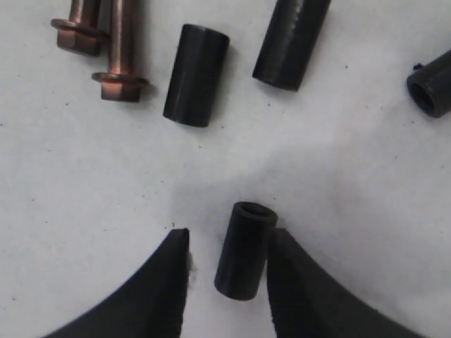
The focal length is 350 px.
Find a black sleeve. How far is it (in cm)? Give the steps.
Pixel: (244, 250)
Edge pixels: (232, 298), (258, 203)
Apparent size = √((258 - 232)² + (298 - 203)²) = 98 px
Actual size ≈ 3.8 cm
Distance = focal length × actual size / apparent size = 350 × 3.8 / 98 = 13.6 cm
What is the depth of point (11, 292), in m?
0.162
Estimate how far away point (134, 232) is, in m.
0.153
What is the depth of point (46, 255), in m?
0.158
